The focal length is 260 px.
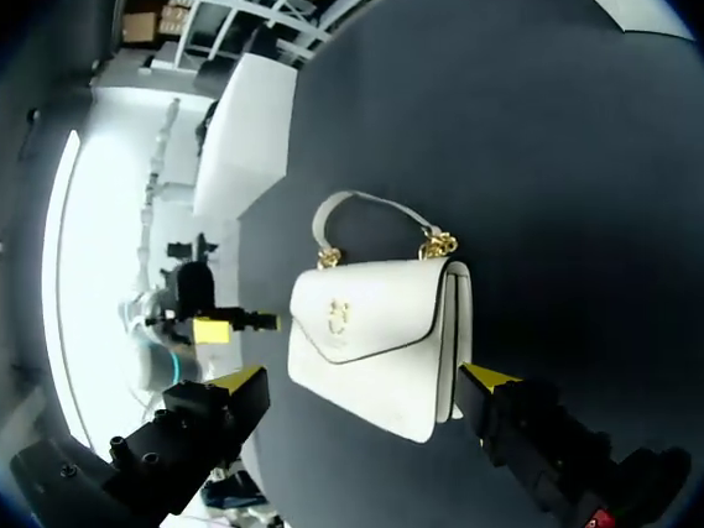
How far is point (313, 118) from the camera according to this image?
413mm

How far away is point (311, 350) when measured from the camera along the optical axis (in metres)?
0.260

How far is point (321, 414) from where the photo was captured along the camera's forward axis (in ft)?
1.147

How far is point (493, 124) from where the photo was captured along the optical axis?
0.587 ft

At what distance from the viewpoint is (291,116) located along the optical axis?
49.2 centimetres

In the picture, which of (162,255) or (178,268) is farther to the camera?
(162,255)

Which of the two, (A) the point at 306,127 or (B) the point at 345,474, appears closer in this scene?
(B) the point at 345,474

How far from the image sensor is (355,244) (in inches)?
12.08

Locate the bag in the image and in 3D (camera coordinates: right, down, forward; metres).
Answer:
(373, 334), at (0.016, 0.054, 0.195)

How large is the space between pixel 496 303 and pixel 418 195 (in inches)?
4.87

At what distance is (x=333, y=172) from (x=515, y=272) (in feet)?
0.894

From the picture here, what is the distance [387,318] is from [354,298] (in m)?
0.040

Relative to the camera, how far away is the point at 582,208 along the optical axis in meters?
0.126

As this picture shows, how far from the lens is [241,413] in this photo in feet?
0.257

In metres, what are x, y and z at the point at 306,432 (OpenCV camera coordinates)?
(-0.082, 0.291, 0.384)

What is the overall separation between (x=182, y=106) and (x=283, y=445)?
354.3 cm

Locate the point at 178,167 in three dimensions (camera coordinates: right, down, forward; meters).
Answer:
(-1.940, -1.088, 2.332)

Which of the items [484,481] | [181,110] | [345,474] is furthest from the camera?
[181,110]
